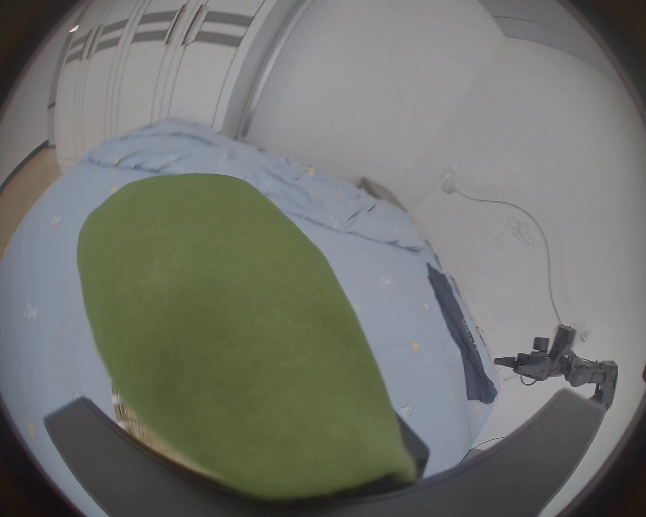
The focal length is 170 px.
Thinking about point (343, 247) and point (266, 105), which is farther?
point (266, 105)

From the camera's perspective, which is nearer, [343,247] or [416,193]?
[343,247]

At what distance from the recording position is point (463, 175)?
1025 mm

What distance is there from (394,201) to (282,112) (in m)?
1.23

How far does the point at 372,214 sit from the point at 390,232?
0.397ft

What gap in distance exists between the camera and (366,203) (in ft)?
2.69

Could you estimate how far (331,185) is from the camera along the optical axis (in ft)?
2.59

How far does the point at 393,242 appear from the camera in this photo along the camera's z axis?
84.0cm

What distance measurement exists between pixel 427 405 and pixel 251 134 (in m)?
1.86

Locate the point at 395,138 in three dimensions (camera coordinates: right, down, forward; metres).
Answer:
(0.672, -1.123, 1.355)

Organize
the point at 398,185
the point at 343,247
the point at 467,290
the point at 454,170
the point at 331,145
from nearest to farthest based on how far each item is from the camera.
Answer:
the point at 343,247, the point at 467,290, the point at 454,170, the point at 331,145, the point at 398,185

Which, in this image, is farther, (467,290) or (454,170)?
(454,170)

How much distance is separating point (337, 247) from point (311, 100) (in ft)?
4.19

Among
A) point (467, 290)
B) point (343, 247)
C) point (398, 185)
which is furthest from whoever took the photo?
point (398, 185)

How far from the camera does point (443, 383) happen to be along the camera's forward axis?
16.00 inches

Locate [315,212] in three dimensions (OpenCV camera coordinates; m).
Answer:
(-0.028, -0.170, 0.631)

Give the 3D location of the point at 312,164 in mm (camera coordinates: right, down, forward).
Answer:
(-93, -857, 1472)

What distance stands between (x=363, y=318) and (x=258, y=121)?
60.87 inches

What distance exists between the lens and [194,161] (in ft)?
1.47

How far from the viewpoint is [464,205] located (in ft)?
3.25

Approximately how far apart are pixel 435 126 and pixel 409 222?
4.056ft

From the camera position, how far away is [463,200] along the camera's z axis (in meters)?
1.00

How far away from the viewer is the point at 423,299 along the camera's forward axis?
2.163 feet
